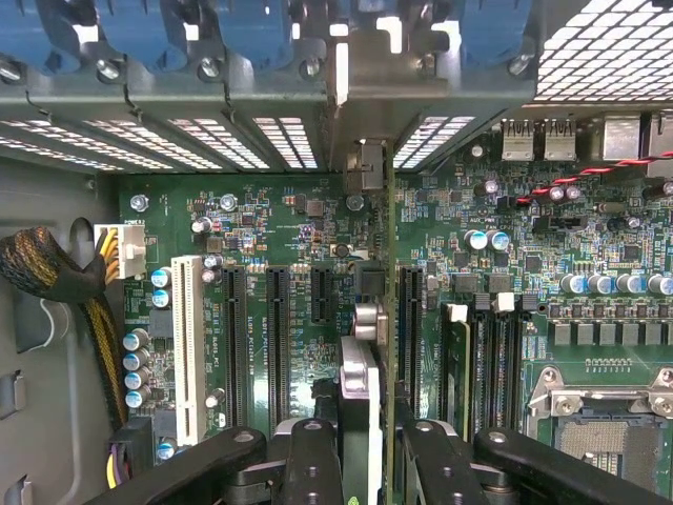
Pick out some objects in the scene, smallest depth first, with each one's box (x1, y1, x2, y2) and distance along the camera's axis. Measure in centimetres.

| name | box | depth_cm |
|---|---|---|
| black cable bundle | [0, 227, 127, 430] | 12.7 |
| red and black wire | [516, 150, 673, 206] | 17.3 |
| green motherboard | [120, 155, 673, 496] | 19.5 |

